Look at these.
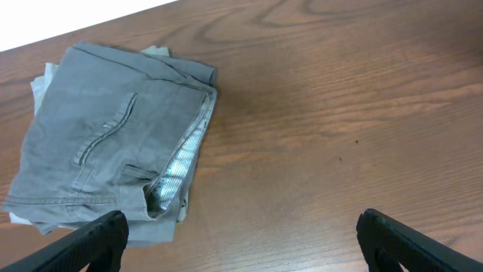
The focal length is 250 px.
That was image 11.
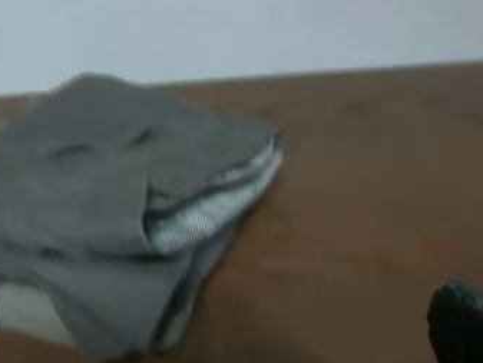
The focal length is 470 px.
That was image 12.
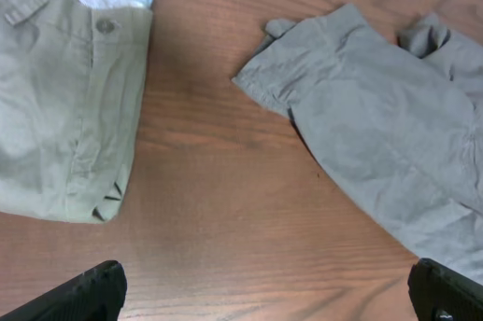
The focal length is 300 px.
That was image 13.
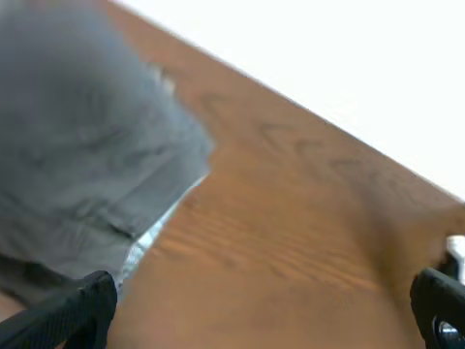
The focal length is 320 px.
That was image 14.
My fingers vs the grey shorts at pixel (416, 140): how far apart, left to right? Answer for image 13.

Right 8.6 inches.

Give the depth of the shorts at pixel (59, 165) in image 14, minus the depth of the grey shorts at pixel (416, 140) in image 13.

-7.2 inches.

